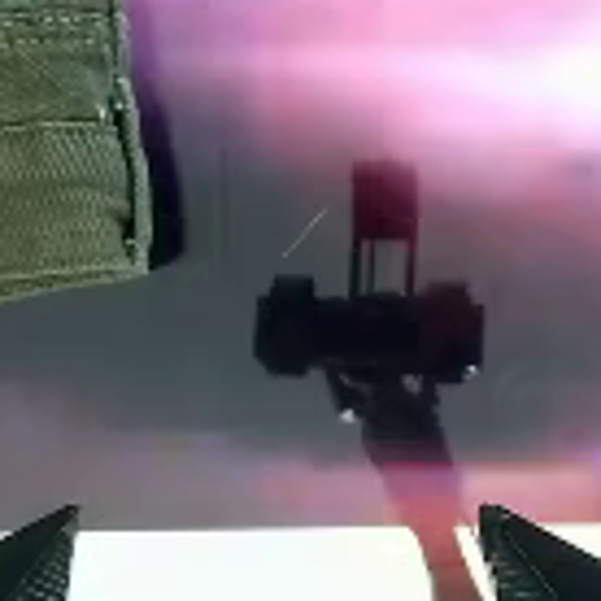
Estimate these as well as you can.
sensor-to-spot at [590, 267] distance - 335 mm
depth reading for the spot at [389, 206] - 340 mm
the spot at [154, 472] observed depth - 360 mm
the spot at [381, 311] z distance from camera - 344 mm
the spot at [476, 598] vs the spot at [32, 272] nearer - the spot at [32, 272]
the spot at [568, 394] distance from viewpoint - 340 mm
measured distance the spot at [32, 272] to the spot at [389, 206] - 114 mm
